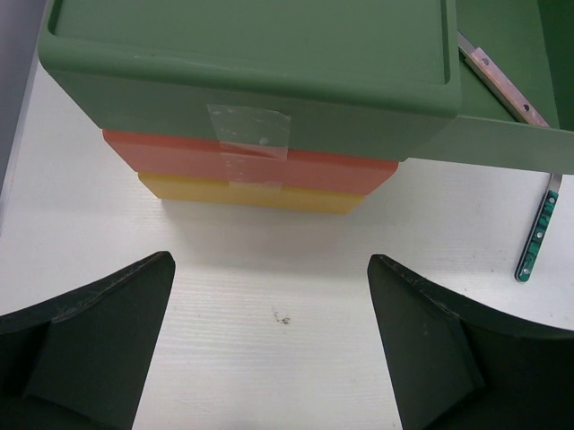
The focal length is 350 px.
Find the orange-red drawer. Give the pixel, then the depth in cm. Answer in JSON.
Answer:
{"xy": [179, 157], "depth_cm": 24.0}

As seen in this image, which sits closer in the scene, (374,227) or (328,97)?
(328,97)

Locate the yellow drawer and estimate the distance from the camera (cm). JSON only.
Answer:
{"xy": [269, 193], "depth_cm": 31.1}

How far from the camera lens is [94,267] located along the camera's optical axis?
34.2 cm

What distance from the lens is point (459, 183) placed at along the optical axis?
394 mm

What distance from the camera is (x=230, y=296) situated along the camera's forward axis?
1.135 ft

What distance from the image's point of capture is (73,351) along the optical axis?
0.080 metres

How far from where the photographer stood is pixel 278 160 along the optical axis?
0.778ft

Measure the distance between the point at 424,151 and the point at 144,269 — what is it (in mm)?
177

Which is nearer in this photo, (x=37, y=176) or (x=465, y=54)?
(x=465, y=54)

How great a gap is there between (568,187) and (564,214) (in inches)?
1.35

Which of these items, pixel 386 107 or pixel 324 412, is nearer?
pixel 386 107

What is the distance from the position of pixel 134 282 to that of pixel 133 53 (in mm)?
106

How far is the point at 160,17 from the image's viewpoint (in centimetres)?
16.1

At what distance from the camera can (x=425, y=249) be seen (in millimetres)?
373

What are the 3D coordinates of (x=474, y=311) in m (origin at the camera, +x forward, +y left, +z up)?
(0.085, -0.047, -0.022)

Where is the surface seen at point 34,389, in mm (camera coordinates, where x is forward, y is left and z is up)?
(68, 48, -33)

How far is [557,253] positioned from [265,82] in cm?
39.7

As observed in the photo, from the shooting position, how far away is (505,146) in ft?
0.690
